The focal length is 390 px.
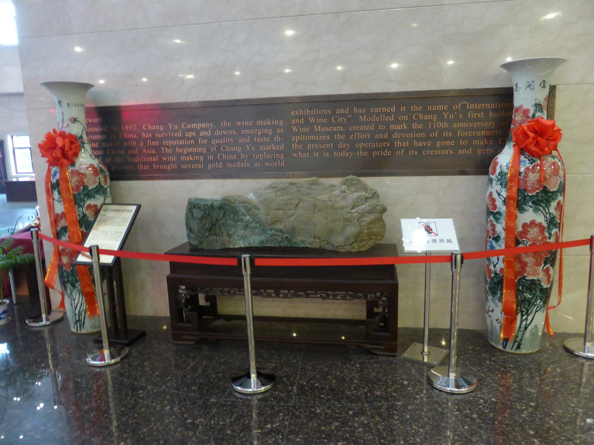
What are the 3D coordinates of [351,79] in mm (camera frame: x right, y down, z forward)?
(416, -1101, 3018)

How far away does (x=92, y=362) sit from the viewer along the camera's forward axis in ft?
8.90

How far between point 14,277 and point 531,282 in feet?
15.4

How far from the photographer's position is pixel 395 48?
2939 mm

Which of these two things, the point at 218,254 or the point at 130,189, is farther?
the point at 130,189

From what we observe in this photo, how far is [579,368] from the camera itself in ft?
8.26

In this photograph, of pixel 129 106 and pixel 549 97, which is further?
pixel 129 106

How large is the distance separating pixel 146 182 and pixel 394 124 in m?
2.13

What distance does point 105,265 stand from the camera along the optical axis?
9.31ft

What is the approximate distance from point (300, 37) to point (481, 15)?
1.31 metres

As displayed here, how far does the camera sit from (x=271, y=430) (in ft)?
6.56

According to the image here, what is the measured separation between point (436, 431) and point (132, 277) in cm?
278

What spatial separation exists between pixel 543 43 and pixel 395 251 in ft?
5.92

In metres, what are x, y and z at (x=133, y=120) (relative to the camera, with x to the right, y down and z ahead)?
(-1.39, -0.87, 3.34)

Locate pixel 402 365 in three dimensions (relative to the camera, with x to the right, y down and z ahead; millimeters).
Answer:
(699, 949, 2613)

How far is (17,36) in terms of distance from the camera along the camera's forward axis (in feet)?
11.1

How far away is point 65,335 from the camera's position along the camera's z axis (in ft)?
10.6

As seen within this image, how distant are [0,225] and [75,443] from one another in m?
3.91

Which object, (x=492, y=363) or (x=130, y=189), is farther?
(x=130, y=189)

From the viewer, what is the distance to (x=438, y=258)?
7.56 feet

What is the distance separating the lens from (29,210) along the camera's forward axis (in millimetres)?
4688
